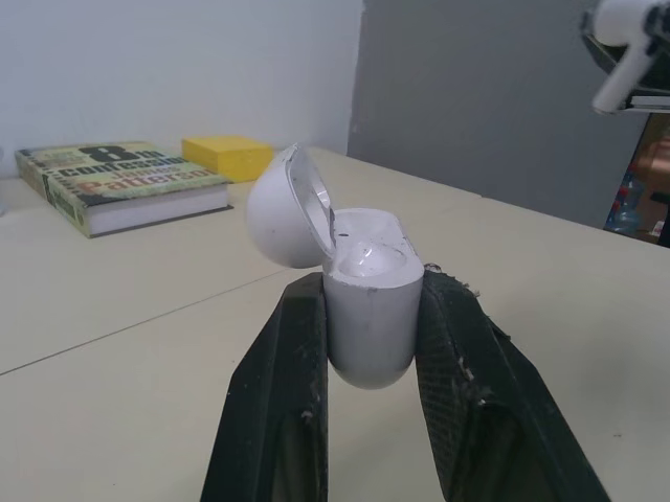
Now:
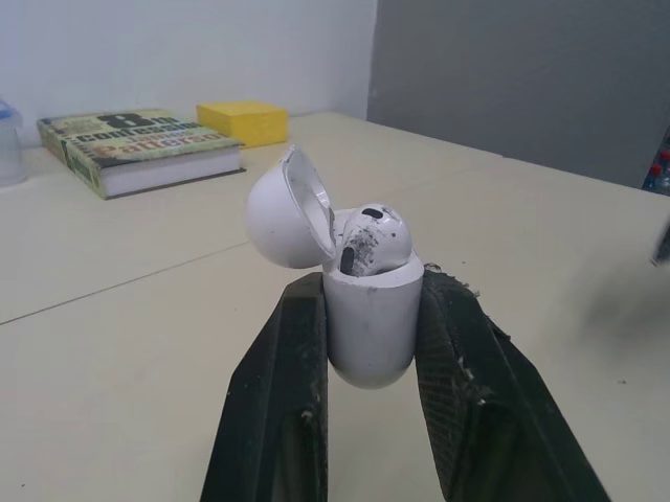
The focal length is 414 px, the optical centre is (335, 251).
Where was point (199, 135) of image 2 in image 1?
[186, 171]
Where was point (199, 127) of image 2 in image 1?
[185, 162]
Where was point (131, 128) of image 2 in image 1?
[115, 162]
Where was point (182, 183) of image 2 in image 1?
[169, 221]
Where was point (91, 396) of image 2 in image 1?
[88, 464]
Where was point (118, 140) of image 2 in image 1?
[103, 175]
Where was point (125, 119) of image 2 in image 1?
[108, 152]
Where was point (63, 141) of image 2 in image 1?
[44, 175]
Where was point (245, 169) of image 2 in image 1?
[232, 207]
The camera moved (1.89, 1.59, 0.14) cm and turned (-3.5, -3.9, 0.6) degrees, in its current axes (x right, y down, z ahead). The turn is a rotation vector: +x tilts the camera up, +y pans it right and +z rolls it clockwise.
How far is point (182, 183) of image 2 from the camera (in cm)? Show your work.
Same point in image 1: (169, 221)
Lens distortion: small
With the camera's turn undone = (169, 221) rotated by (3.5, 3.9, -0.6) degrees = (200, 198)
Parallax in x = 200 − 182 = 18 px
Pixels from centre = 200 − 335 = -135 px
Depth = (focal length × move right − pixels from centre × move ahead) ÷ parallax = (414 × 1.89 − (-135) × 0.14) ÷ 18 = (782.46 − (-18.9)) ÷ 18 = 801.36 ÷ 18 = 44.5 cm
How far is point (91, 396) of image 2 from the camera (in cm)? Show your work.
Same point in image 1: (88, 464)
Lens distortion: small
With the camera's turn undone = (88, 464) rotated by (3.5, 3.9, -0.6) degrees = (133, 428)
Parallax in x = 133 − 91 = 42 px
Pixels from centre = 133 − 335 = -202 px
Depth = (focal length × move right − pixels from centre × move ahead) ÷ parallax = (414 × 1.89 − (-202) × 0.14) ÷ 42 = (782.46 − (-28.28)) ÷ 42 = 810.74 ÷ 42 = 19.3 cm
